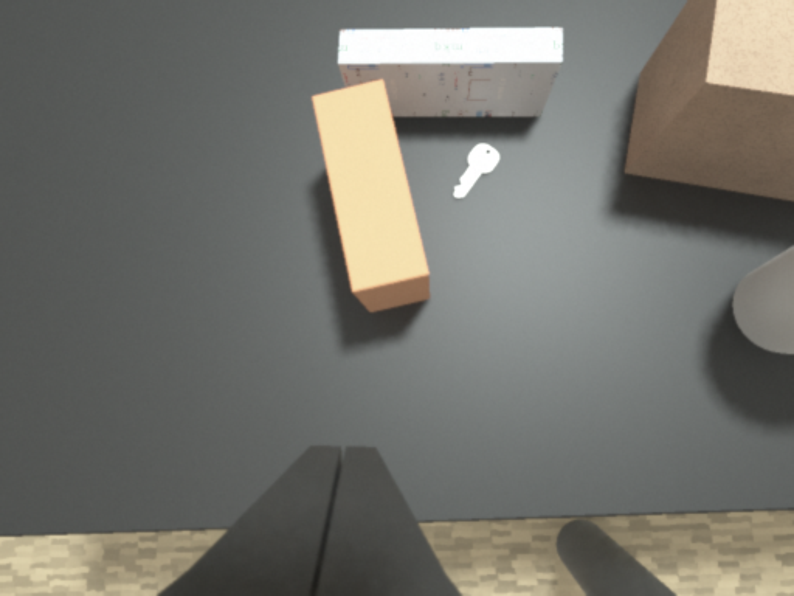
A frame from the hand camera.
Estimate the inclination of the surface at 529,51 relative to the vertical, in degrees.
Approx. 89°.

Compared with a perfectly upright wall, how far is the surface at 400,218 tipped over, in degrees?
Approx. 90°.

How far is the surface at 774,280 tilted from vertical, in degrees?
Approx. 8°.

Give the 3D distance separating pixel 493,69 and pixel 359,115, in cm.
Approx. 8.7 cm.

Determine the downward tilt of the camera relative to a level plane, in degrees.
Approx. 80°.

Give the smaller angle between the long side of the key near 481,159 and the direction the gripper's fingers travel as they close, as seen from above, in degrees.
Approx. 55°.

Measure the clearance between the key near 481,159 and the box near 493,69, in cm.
Approx. 2.1 cm.

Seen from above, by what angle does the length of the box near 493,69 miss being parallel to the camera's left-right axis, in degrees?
Approx. 2°.

